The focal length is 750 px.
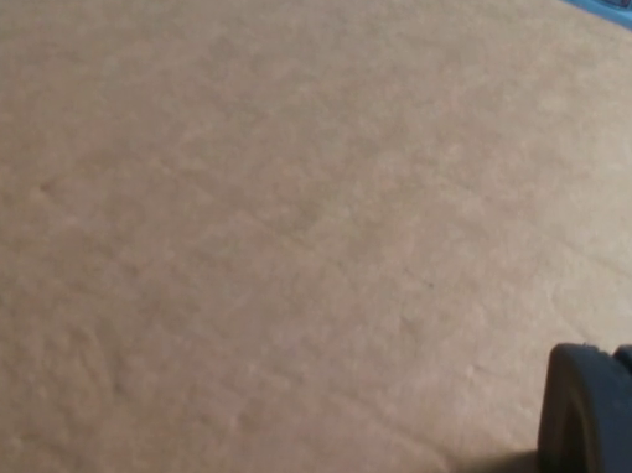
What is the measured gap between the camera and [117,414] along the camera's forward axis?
170mm

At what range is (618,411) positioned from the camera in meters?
0.095

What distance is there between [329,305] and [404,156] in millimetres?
86

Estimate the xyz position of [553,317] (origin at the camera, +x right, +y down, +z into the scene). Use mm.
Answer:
(72, 25, 228)

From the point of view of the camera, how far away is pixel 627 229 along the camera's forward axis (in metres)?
0.269

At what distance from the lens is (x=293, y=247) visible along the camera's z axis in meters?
0.227

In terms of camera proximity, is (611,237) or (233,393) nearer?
(233,393)

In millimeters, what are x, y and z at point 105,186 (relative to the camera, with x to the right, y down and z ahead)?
(-64, -15, 228)

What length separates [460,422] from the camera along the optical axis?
19.1 centimetres

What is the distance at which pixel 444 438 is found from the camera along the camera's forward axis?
0.610 ft

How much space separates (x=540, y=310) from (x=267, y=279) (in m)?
0.085

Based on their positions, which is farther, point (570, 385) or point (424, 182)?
point (424, 182)

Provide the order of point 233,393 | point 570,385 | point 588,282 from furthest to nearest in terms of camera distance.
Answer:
point 588,282
point 233,393
point 570,385

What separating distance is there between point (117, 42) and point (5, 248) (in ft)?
0.377

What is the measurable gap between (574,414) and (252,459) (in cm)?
8.9

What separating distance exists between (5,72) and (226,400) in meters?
0.150

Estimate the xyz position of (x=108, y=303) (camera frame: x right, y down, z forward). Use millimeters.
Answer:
(-54, 17, 194)

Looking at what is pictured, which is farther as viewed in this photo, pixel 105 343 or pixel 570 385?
pixel 105 343

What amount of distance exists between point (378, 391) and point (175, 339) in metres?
0.054

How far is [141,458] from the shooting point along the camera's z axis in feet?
0.536

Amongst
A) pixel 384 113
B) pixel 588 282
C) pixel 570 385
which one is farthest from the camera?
pixel 384 113

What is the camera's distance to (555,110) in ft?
1.063

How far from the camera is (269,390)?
0.185 meters
